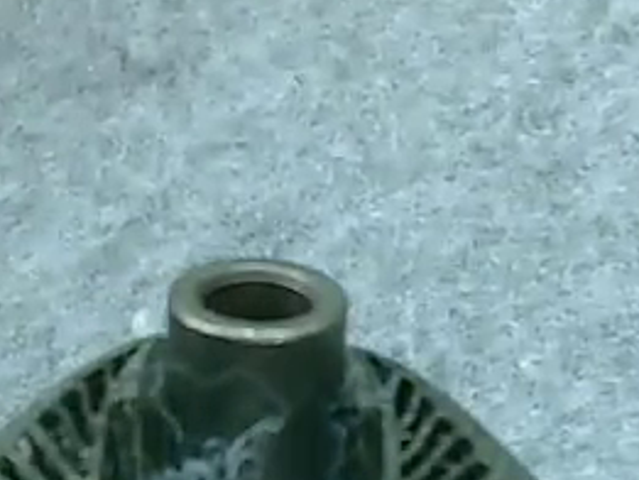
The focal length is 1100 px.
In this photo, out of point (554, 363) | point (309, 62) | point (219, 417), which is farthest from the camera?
point (309, 62)

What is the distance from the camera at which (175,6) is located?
25.8cm

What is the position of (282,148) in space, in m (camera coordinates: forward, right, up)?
(0.241, -0.008, 0.020)

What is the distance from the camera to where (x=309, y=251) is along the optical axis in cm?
23.2

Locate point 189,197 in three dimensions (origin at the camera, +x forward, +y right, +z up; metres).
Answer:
(0.240, -0.028, 0.009)

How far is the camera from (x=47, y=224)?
0.243 meters

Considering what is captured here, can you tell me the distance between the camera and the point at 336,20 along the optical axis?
250 millimetres

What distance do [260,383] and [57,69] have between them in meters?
0.171

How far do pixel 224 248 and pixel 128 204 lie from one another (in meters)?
0.025

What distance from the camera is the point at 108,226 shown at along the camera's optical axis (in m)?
0.241

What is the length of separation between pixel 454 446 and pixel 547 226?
0.409 feet

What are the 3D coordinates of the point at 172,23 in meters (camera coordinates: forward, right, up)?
(0.256, -0.035, 0.051)

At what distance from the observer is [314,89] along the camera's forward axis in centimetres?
24.5

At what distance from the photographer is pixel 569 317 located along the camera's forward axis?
219mm

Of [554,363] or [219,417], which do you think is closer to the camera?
[219,417]

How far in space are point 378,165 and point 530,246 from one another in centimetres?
3.7

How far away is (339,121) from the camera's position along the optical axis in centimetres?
24.1

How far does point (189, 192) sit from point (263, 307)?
129 millimetres

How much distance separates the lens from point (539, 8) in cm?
24.3

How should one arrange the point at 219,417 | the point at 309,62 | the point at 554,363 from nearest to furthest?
the point at 219,417 < the point at 554,363 < the point at 309,62

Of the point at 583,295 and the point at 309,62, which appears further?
the point at 309,62

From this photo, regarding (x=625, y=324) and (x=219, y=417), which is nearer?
(x=219, y=417)
